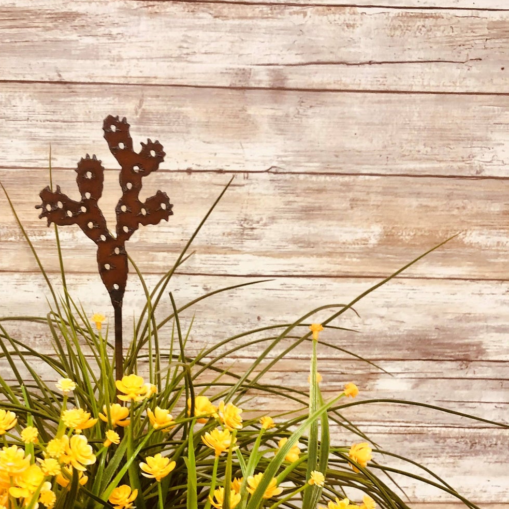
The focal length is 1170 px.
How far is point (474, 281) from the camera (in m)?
1.084
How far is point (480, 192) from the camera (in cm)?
106.4
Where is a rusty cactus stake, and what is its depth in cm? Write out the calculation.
Position in the image: (124, 211)
Edge pixels: (116, 116), (118, 378)
Apparent size = sqrt((118 - 116)^2 + (378 - 116)^2) = 262 px
True size ≈ 19.4 cm
Depth = focal length * true size / apparent size = 1170 * 19.4 / 262 = 86.6 cm
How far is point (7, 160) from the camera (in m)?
1.030
